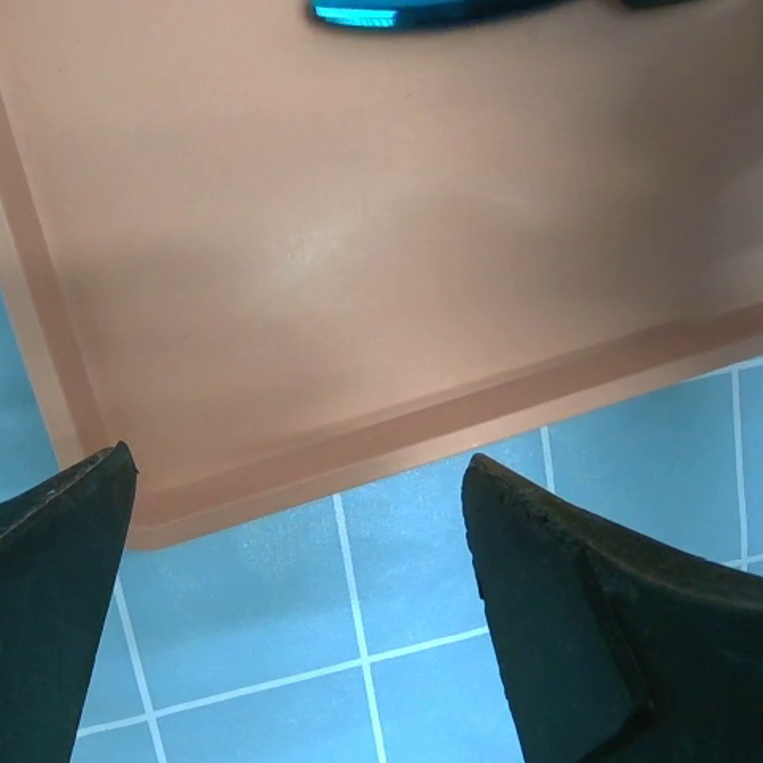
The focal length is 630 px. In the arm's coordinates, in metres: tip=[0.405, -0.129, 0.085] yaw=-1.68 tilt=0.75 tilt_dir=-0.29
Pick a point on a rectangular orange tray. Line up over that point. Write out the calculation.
Rectangular orange tray: at (307, 261)
Going straight down, the gripper lands at: (270, 423)
Offset right in the picture ~ 0.012 m
Offset up in the picture ~ 0.051 m
Picture right, in the arm's axes = (cos(yaw), sin(yaw)) = (cos(-1.68), sin(-1.68)) = (-0.109, -0.994)
Picture up, in the arm's axes = (-sin(yaw), cos(yaw)) = (0.994, -0.109)
Move = offset right * picture right + offset up * picture up = 0.012 * (-0.109, -0.994) + 0.051 * (0.994, -0.109) = (0.049, -0.017) m
New position = tip + move = (0.405, -0.129) + (0.049, -0.017) = (0.454, -0.146) m
Length of the move = sqrt(0.049**2 + (-0.017)**2) = 0.052 m
Already lined up (within 0.02 m)? 0.052 >= 0.02, so no
